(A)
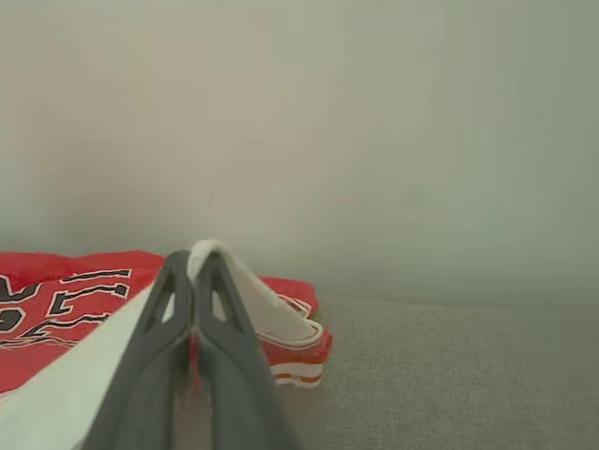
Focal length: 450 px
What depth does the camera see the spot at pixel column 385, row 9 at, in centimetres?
Looks like 27.5 centimeters.
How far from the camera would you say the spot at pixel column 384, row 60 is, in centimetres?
I'd say 29.5 centimeters.
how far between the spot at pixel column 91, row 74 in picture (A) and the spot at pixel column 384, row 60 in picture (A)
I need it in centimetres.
Around 21.4 centimeters.
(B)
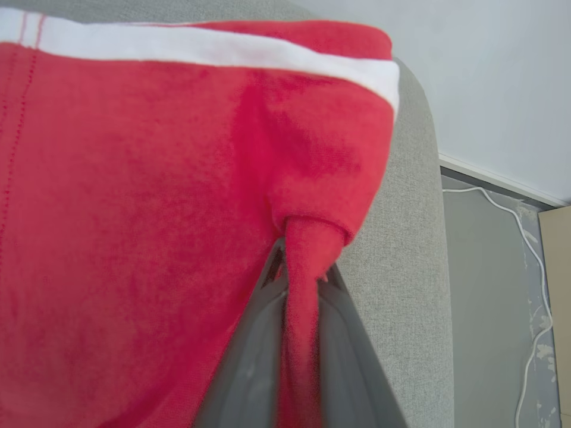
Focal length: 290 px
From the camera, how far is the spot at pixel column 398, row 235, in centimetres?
21.5 centimeters or so.
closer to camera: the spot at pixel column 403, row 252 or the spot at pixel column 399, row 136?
The spot at pixel column 403, row 252, by the look of it.
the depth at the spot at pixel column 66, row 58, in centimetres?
It's roughly 15.0 centimeters from the lens.
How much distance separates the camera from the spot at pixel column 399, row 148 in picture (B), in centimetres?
24.5 centimeters or so.
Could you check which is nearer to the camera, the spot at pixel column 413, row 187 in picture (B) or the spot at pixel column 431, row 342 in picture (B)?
The spot at pixel column 431, row 342 in picture (B) is closer to the camera.
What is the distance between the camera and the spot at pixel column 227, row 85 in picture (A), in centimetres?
Depth: 31.7 centimeters.
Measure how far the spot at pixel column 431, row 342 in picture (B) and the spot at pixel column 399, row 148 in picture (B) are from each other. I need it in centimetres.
Just about 15.5 centimeters.
